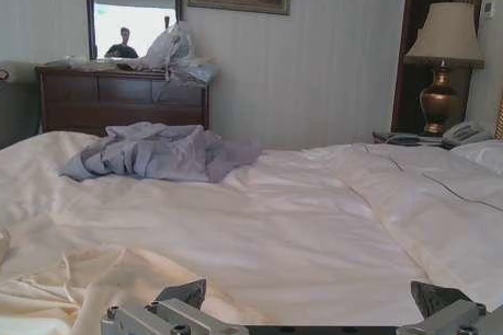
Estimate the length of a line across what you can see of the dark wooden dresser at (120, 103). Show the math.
Physical span ~ 113.8 cm
Opposite edges: (41, 99), (209, 108)
Apparent span = sqrt((209 - 41)**2 + (108 - 99)**2) = 168 px
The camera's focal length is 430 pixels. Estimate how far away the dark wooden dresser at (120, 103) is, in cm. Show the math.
Distance = focal length * physical span / apparent span = 430 * 113.8 / 168 = 291.3 cm
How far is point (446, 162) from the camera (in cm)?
133.3
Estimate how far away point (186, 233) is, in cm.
74.4
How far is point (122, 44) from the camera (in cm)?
333.1
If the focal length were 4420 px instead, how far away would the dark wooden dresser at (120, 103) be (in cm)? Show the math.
Distance = focal length * physical span / apparent span = 4420 * 113.8 / 168 = 2994.0 cm
